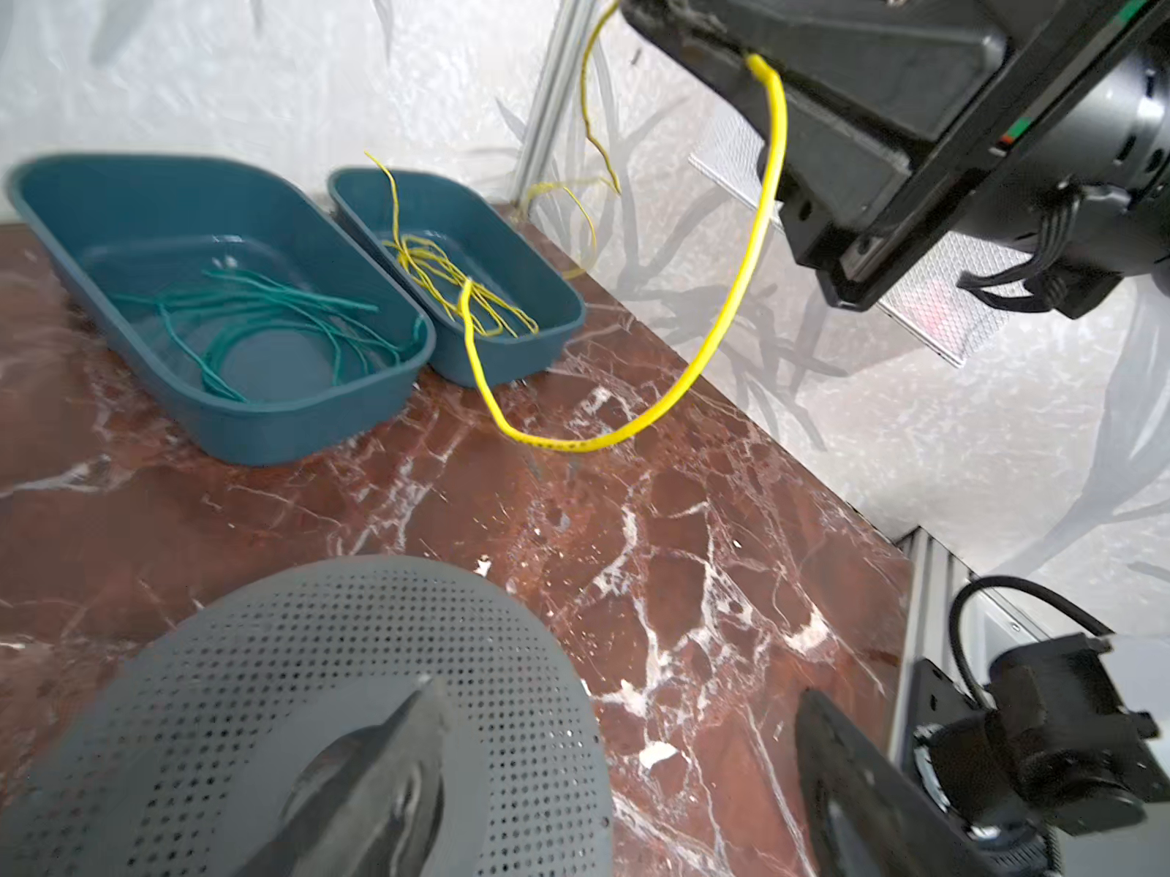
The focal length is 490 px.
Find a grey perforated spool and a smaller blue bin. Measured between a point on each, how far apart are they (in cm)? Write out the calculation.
Grey perforated spool: at (156, 793), depth: about 16.2 cm
Smaller blue bin: at (136, 224), depth: about 36.3 cm
Gap in the image plane: about 32.8 cm
Depth gap = 36.3 - 16.2 = 20.1 cm
Total distance = sqrt(gap in the image plane^2 + depth gap^2) = sqrt(32.8^2 + 20.1^2) = 38.5 cm
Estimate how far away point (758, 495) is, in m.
0.534
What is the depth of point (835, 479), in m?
0.686
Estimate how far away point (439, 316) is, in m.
0.385
